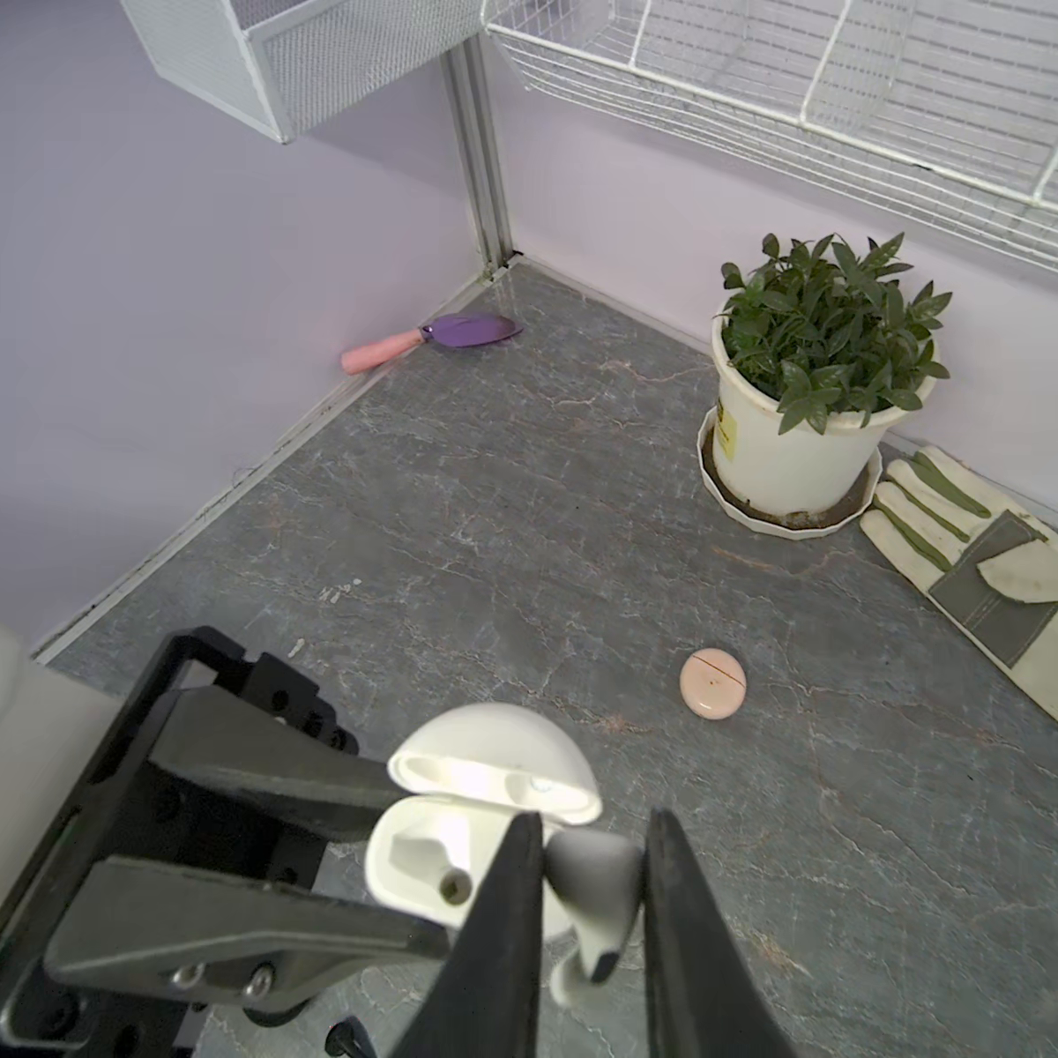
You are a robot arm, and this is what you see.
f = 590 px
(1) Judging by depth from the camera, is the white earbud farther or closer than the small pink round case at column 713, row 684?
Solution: closer
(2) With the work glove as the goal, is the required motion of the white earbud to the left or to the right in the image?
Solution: right
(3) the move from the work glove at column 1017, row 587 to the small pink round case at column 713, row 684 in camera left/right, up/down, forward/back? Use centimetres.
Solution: left 25.4, down 6.3 and back 3.7
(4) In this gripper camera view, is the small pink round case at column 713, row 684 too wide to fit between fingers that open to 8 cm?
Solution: No
